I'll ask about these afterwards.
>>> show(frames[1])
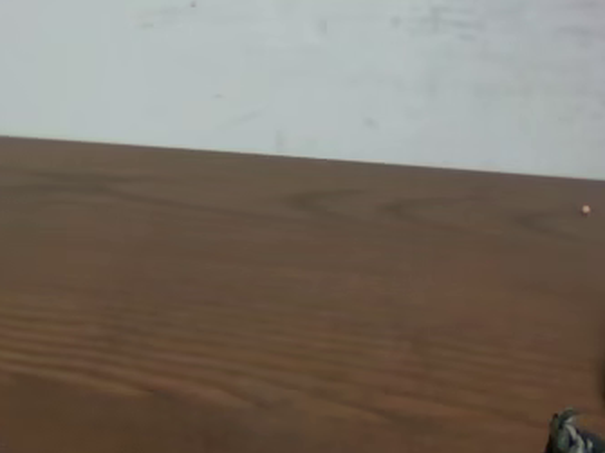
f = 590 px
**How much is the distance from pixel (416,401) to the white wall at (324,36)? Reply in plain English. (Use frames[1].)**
36.5 centimetres

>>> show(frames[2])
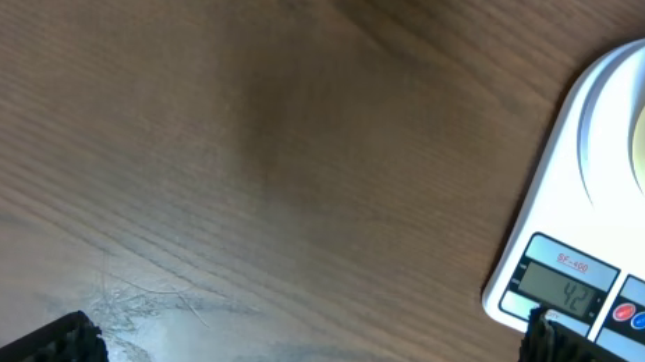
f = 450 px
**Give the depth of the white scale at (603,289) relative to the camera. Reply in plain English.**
29.0 centimetres from the camera.

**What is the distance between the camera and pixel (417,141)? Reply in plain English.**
About 29.2 centimetres.

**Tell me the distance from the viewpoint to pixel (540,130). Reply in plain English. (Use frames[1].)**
Around 58.8 centimetres.

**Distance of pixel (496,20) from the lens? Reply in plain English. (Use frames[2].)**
Close to 30.4 centimetres.

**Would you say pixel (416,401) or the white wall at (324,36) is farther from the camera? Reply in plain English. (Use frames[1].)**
My answer is the white wall at (324,36).

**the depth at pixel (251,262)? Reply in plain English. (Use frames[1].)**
I'd estimate 43.8 centimetres.

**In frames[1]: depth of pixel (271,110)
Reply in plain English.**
59.7 centimetres, roughly.

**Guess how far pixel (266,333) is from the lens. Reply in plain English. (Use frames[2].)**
Approximately 27.4 centimetres.

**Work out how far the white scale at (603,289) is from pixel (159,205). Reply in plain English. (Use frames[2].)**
Somewhere around 28.4 centimetres.

